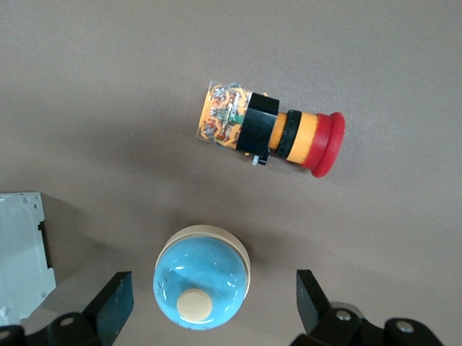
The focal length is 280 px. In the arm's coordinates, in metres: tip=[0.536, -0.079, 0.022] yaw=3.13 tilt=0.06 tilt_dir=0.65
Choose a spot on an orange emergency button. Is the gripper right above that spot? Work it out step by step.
Orange emergency button: at (271, 129)
Going straight down, the gripper lands at: (214, 275)
Gap right in the image ≈ 0.033 m
Gap up in the image ≈ 0.084 m
Image right, in the arm's axes = (cos(yaw), sin(yaw)) = (cos(3.13), sin(3.13)) = (-1.000, 0.012)
Image up, in the arm's axes = (-sin(yaw), cos(yaw)) = (-0.012, -1.000)
Move = gap right × image right + gap up × image up = 0.033 × (-1.000, 0.012) + 0.084 × (-0.012, -1.000) = (-0.034, -0.084) m
New position = tip + move = (0.536, -0.079) + (-0.034, -0.084) = (0.502, -0.163) m
Length of the move = √((-0.034)² + (-0.084)²) = 0.091 m
Lined up (within 0.02 m)? 0.091 ≥ 0.02, so no
